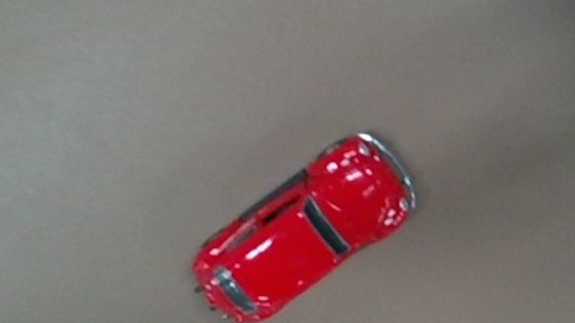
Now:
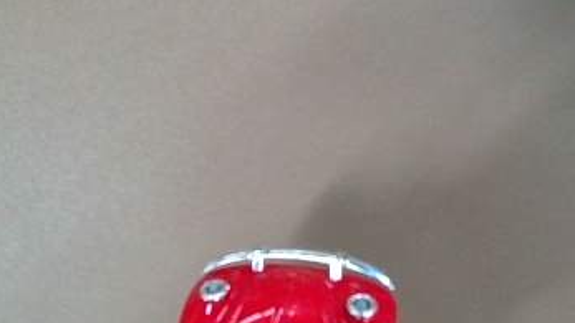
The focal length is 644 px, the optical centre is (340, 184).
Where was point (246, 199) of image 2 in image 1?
[347, 124]
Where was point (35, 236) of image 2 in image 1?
[204, 121]
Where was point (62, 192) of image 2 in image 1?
[227, 96]
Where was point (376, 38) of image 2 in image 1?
[457, 31]
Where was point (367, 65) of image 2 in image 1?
[446, 48]
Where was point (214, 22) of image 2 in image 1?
[350, 0]
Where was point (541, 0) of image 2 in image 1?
out of view
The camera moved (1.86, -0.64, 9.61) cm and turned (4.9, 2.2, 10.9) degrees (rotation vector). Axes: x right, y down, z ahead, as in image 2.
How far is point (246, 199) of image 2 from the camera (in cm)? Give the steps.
In image 1: (347, 124)
Lens distortion: small
Without the rotation = (347, 124) rotated by (-4.9, -2.2, -10.9) degrees = (316, 181)
Parallax in x = 316 - 246 = 70 px
Pixels from centre = 316 - 340 = -24 px
Depth = (focal length * move right - pixels from centre * move ahead) / parallax = (644 * 1.86 - (-24) * 9.61) / 70 = (1197.84 - (-230.64)) / 70 = 1428.48 / 70 = 20.4 cm
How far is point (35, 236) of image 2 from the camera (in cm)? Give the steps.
In image 1: (204, 121)
Lens distortion: small
Without the rotation = (204, 121) rotated by (-4.9, -2.2, -10.9) degrees = (174, 205)
Parallax in x = 174 - 35 = 139 px
Pixels from centre = 174 - 340 = -166 px
Depth = (focal length * move right - pixels from centre * move ahead) / parallax = (644 * 1.86 - (-166) * 9.61) / 139 = (1197.84 - (-1595.26)) / 139 = 2793.1 / 139 = 20.1 cm
